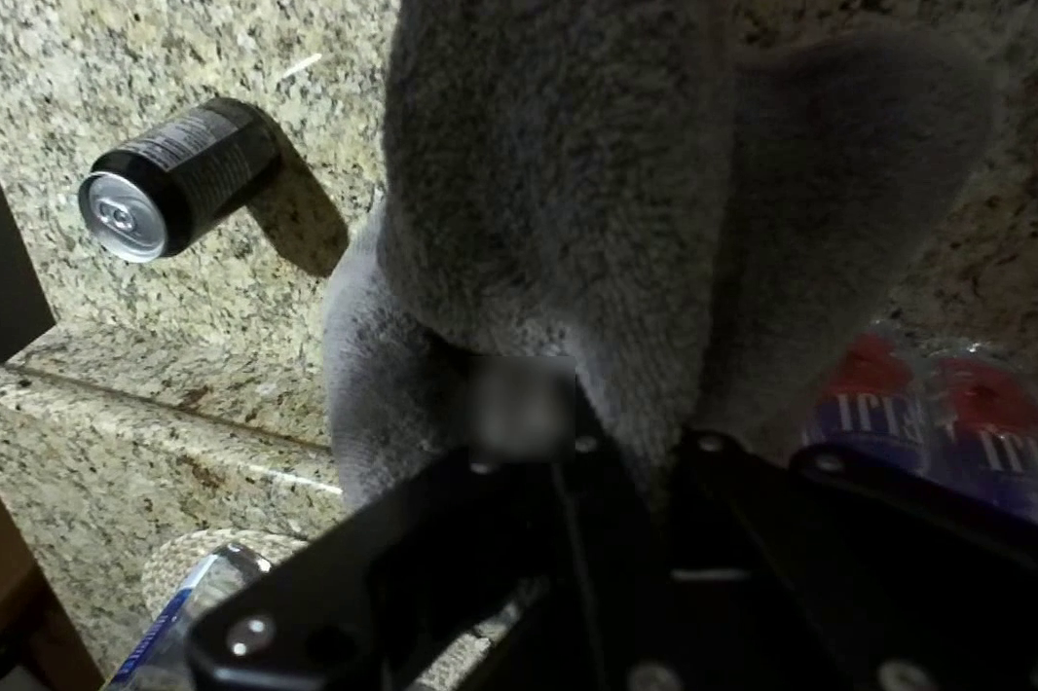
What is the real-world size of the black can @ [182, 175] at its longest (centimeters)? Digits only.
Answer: 13.1
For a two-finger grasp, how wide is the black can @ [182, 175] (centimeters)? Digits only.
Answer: 6.3
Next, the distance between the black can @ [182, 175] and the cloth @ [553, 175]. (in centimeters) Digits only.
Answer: 31.2
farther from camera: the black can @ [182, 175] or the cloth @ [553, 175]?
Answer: black can
